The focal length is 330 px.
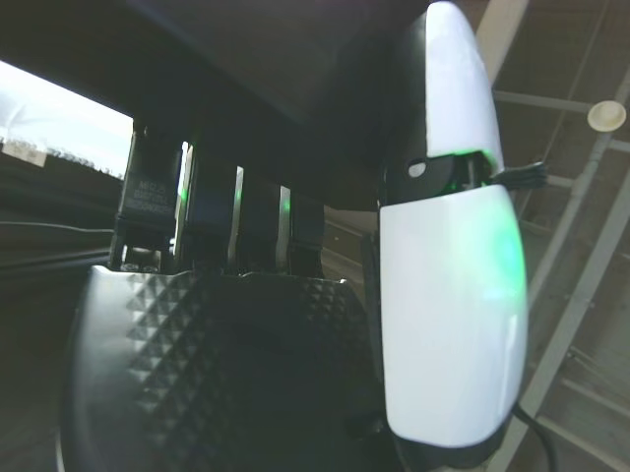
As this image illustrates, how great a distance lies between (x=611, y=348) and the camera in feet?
5.940

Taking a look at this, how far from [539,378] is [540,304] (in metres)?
0.447

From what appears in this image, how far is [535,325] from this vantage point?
203.1cm

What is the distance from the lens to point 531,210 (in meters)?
2.116

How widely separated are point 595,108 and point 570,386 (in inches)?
63.17

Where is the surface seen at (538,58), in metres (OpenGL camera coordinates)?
(1.421, 1.340, -2.118)

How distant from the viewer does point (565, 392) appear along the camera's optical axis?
1915 millimetres

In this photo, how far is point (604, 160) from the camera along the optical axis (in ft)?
5.937

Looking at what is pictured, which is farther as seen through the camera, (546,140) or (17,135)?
(546,140)

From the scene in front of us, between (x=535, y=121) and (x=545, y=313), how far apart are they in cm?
120.9

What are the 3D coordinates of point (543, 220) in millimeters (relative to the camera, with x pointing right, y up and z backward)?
(1378, 245, -2040)

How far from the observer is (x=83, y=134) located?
36.1 cm

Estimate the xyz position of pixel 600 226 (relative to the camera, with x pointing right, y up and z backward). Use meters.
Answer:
(1.582, 0.189, -1.834)

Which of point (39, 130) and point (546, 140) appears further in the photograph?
point (546, 140)

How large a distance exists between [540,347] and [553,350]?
0.080 meters

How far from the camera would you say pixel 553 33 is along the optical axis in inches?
81.78

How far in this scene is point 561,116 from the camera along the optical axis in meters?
1.959

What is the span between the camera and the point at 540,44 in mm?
2109

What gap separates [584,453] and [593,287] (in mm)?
957

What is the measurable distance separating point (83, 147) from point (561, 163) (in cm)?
236.5
